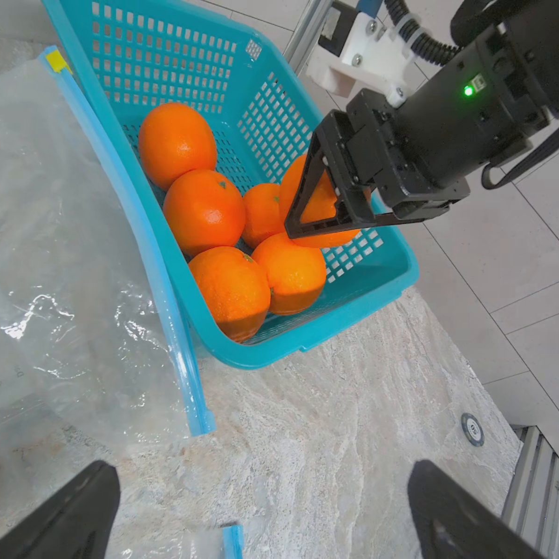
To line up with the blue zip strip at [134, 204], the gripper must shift left.
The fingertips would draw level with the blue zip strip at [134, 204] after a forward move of twelve centimetres.
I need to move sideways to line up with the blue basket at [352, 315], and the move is seven centimetres right.
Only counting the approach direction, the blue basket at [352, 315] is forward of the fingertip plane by fifteen centimetres.
